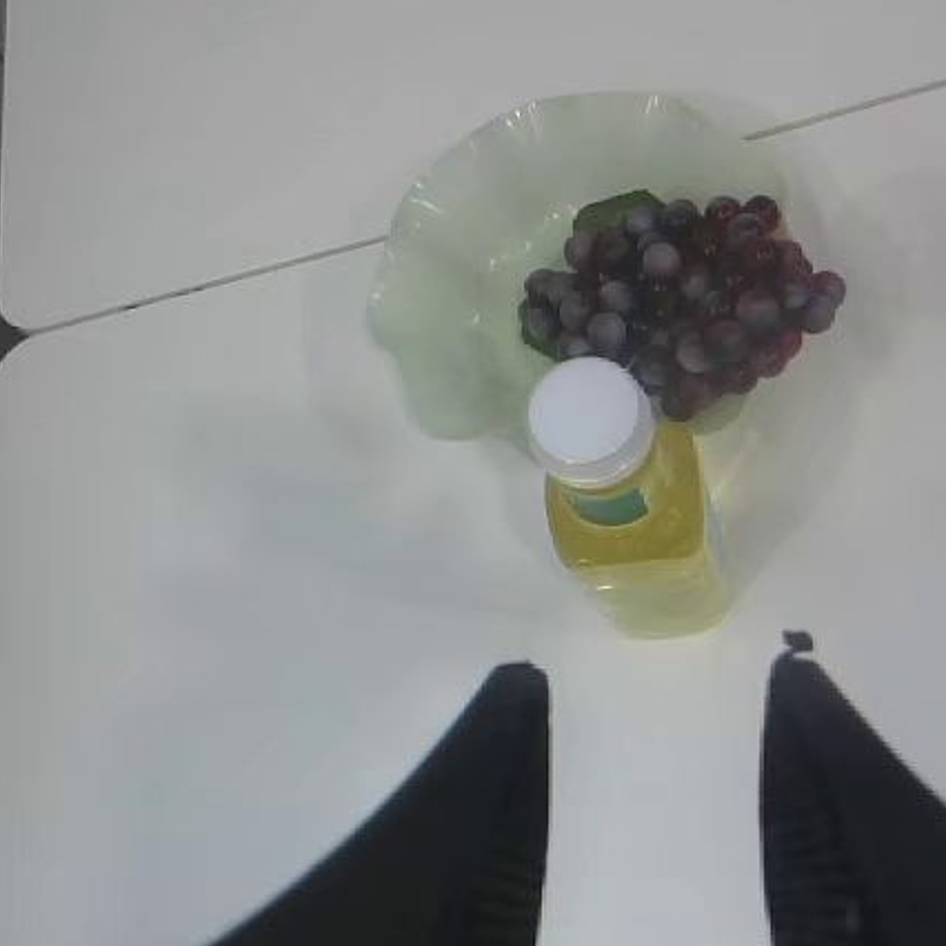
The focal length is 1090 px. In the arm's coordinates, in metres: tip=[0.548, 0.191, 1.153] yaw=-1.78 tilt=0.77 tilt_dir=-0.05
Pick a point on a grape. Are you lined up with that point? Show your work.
Grape: at (660, 258)
Going straight down, the gripper lands at: (776, 876)
Gap right in the image ≈ -0.040 m
Gap up in the image ≈ 0.267 m
Image right, in the arm's axes = (cos(yaw), sin(yaw)) = (cos(-1.78), sin(-1.78)) = (-0.208, -0.978)
Image up, in the arm's axes = (-sin(yaw), cos(yaw)) = (0.978, -0.208)
Move = gap right × image right + gap up × image up = -0.040 × (-0.208, -0.978) + 0.267 × (0.978, -0.208) = (0.269, -0.016) m
Target = tip + move = (0.548, 0.191) + (0.269, -0.016) = (0.817, 0.175) m
Distance to move = √(0.269² + (-0.016)²) = 0.269 m
Lined up (within 0.02 m)? 0.269 ≥ 0.02, so no
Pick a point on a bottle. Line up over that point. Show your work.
Bottle: at (625, 491)
Going straight down, the gripper lands at: (776, 876)
Gap right in the image ≈ -0.041 m
Gap up in the image ≈ 0.117 m
Image right, in the arm's axes = (cos(yaw), sin(yaw)) = (cos(-1.78), sin(-1.78)) = (-0.208, -0.978)
Image up, in the arm's axes = (-sin(yaw), cos(yaw)) = (0.978, -0.208)
Move = gap right × image right + gap up × image up = -0.041 × (-0.208, -0.978) + 0.117 × (0.978, -0.208) = (0.123, 0.016) m
Target = tip + move = (0.548, 0.191) + (0.123, 0.016) = (0.671, 0.207) m
Distance to move = √(0.123² + 0.016²) = 0.124 m
Lined up already (within 0.02 m)? 0.124 ≥ 0.02, so no
